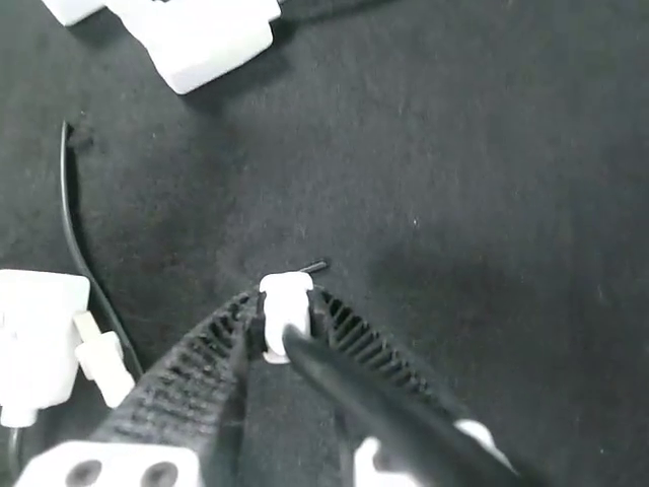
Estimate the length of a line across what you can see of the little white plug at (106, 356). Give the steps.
Actual span ~ 1.7 cm
Endpoints: (81, 367), (121, 350)
Span in the image = sqrt((121 - 81)**2 + (367 - 350)**2) = 43 px
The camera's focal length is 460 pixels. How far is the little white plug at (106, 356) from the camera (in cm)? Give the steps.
Distance from the camera = focal length * actual span / span in the image = 460 * 1.7 / 43 = 18.2 cm
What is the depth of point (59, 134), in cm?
20.2
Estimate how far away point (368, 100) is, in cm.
19.6
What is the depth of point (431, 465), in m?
0.071
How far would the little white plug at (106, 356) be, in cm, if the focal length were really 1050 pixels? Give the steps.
Distance from the camera = focal length * actual span / span in the image = 1050 * 1.7 / 43 = 41.5 cm
